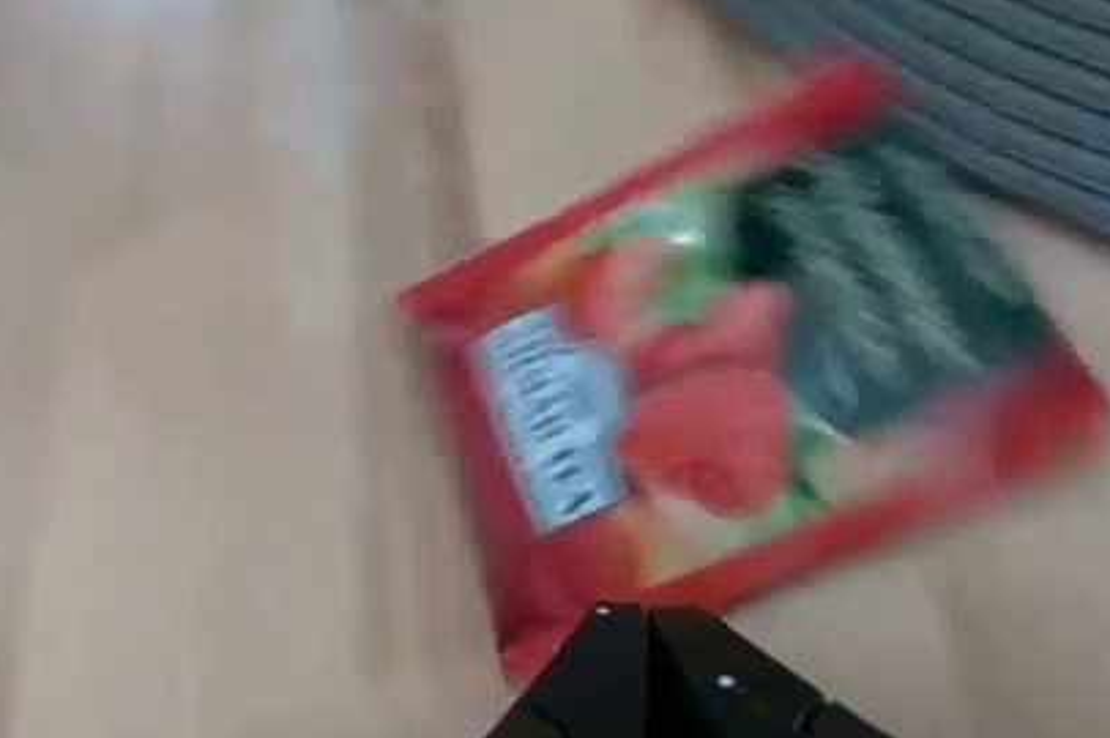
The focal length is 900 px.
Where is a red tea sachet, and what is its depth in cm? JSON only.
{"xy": [755, 362], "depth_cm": 11.3}
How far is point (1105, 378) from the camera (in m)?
0.100
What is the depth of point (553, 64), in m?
0.147
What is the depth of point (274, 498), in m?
0.138
